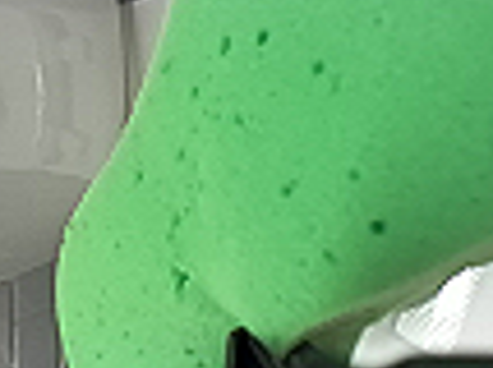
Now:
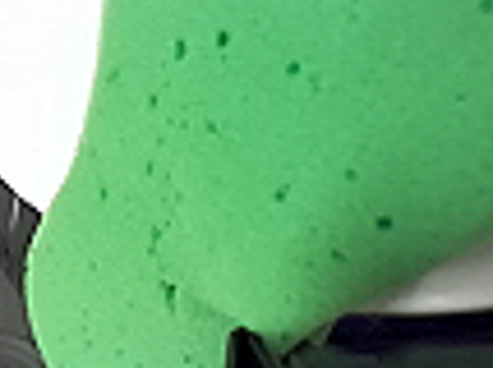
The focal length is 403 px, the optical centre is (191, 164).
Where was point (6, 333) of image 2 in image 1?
out of view
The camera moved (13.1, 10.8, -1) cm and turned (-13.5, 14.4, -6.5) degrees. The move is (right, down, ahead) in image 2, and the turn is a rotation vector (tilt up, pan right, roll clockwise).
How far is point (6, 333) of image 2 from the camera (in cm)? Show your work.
In image 1: out of view, so can't triangulate
Depth ≈ 89.9 cm
